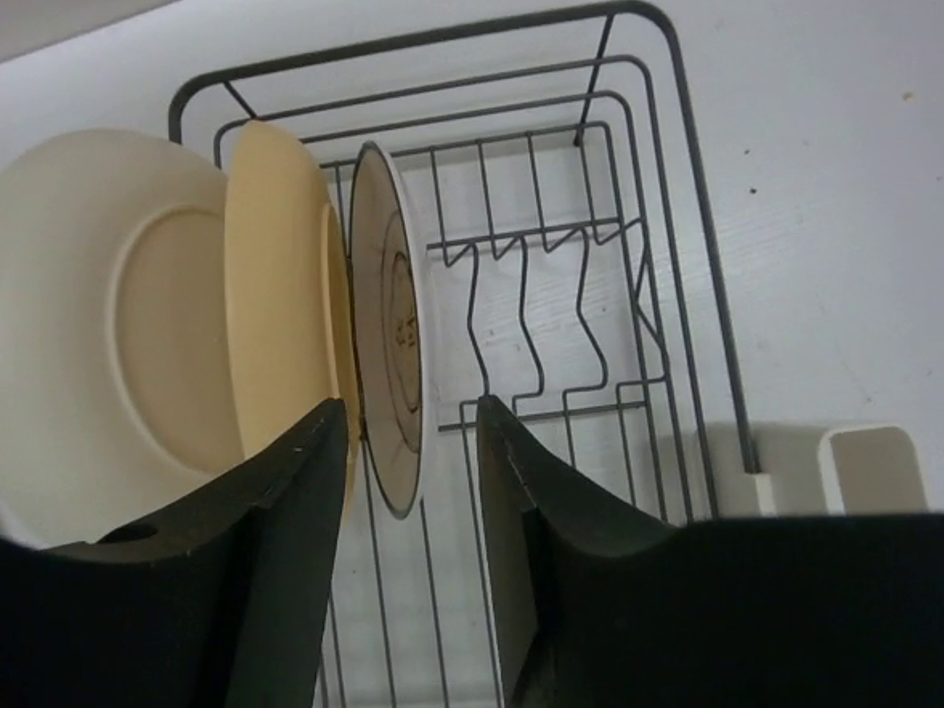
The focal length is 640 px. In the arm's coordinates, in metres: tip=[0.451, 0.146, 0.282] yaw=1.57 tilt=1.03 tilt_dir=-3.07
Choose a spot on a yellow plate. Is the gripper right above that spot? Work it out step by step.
Yellow plate: at (286, 270)
Spot straight below the gripper: (478, 418)
Gap right in the image ≈ -0.050 m
Gap up in the image ≈ 0.047 m
Image right, in the arm's axes = (cos(yaw), sin(yaw)) = (cos(1.57), sin(1.57)) = (0.001, 1.000)
Image up, in the arm's axes = (-sin(yaw), cos(yaw)) = (-1.000, 0.001)
Move = gap right × image right + gap up × image up = -0.050 × (0.001, 1.000) + 0.047 × (-1.000, 0.001) = (-0.047, -0.050) m
Goal = tip + move = (0.451, 0.146) + (-0.047, -0.050) = (0.404, 0.096) m
Distance to move = √((-0.047)² + (-0.050)²) = 0.069 m
Lined up (within 0.02 m)? 0.069 ≥ 0.02, so no
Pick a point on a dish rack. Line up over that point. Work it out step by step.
Dish rack: at (538, 130)
Spot straight below the gripper: (478, 418)
Gap right in the image ≈ 0.043 m
Gap up in the image ≈ 0.181 m
Image right, in the arm's axes = (cos(yaw), sin(yaw)) = (cos(1.57), sin(1.57)) = (0.001, 1.000)
Image up, in the arm's axes = (-sin(yaw), cos(yaw)) = (-1.000, 0.001)
Move = gap right × image right + gap up × image up = 0.043 × (0.001, 1.000) + 0.181 × (-1.000, 0.001) = (-0.181, 0.043) m
Goal = tip + move = (0.451, 0.146) + (-0.181, 0.043) = (0.270, 0.189) m
Distance to move = √((-0.181)² + 0.043²) = 0.186 m
Already lined up (within 0.02 m)? 0.186 ≥ 0.02, so no
